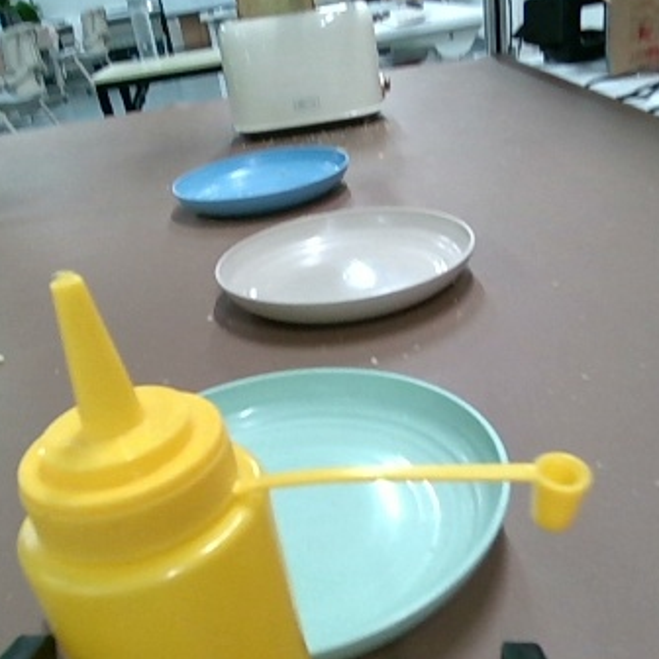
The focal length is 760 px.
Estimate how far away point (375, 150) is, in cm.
97.9
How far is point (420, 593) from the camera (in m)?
0.285
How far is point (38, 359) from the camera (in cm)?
54.6
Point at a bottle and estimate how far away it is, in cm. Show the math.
Location: (177, 616)
Endpoints: (35, 592), (280, 546)
Size in the image = √((280 - 35)² + (592 - 546)²) = 249 px
Actual size ≈ 4.3 cm
Distance = focal length · actual size / size in the image = 760 · 4.3 / 249 = 13.1 cm
